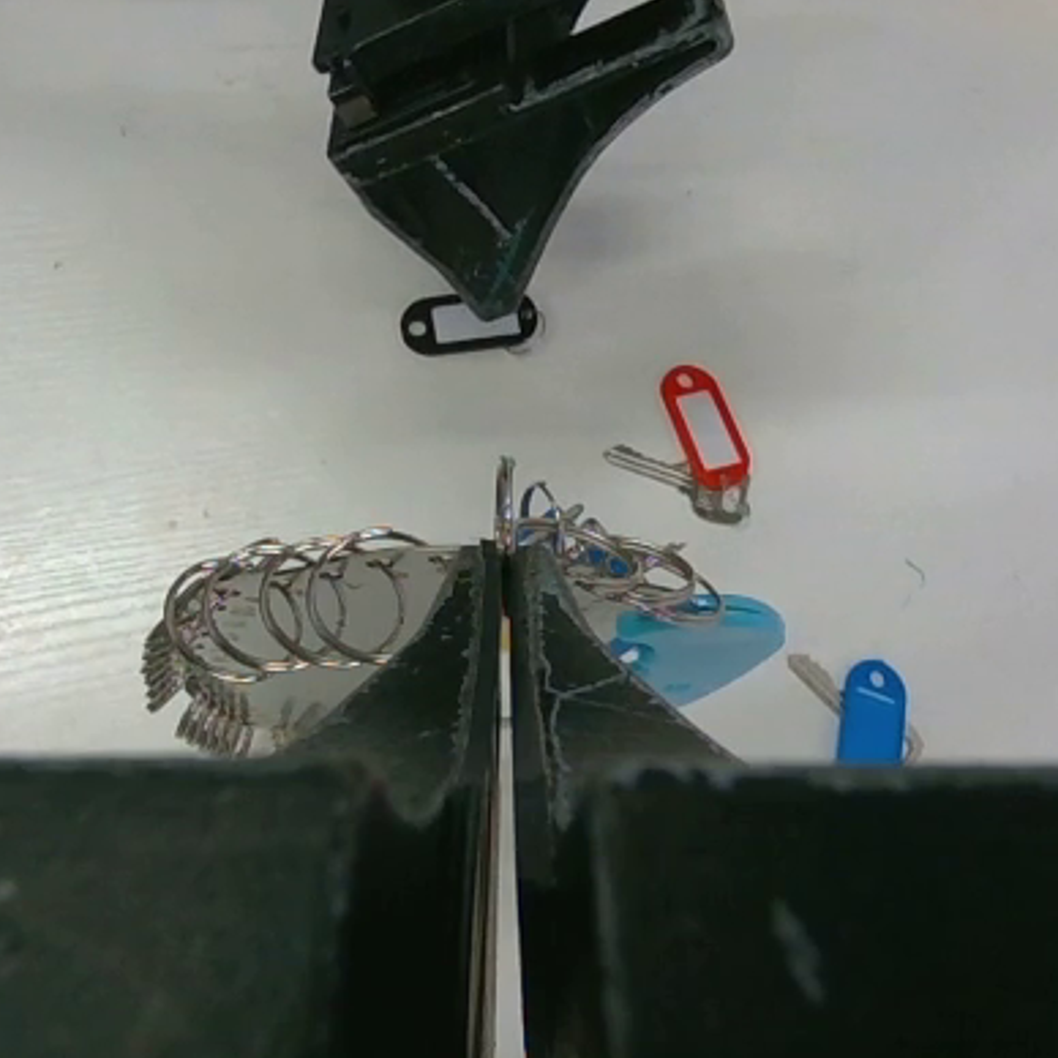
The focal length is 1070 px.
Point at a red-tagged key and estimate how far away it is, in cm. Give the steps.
Location: (707, 434)
Endpoints: (681, 366), (730, 487)
Apparent span = √((730 − 681)² + (487 − 366)²) = 131 px
Physical span ≈ 4.9 cm
Distance from the camera = focal length × physical span / apparent span = 1070 × 4.9 / 131 = 40.0 cm
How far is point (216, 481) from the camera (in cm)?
33.6
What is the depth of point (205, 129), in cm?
38.3
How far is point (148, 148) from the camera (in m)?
0.375
